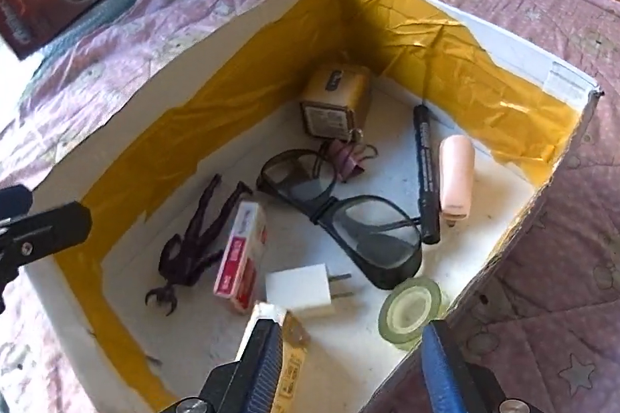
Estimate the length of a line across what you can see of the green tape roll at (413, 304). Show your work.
Real size: about 4.9 cm
Edges: (384, 338), (434, 281)
Size in the image = sqrt((434 - 384)^2 + (338 - 281)^2) = 76 px
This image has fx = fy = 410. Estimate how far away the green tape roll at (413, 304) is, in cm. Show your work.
Depth = focal length * real size / size in the image = 410 * 4.9 / 76 = 26.4 cm
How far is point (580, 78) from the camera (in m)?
0.21
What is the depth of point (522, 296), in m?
0.27
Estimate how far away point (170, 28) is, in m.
0.46
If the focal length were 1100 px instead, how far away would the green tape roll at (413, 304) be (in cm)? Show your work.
Depth = focal length * real size / size in the image = 1100 * 4.9 / 76 = 70.9 cm
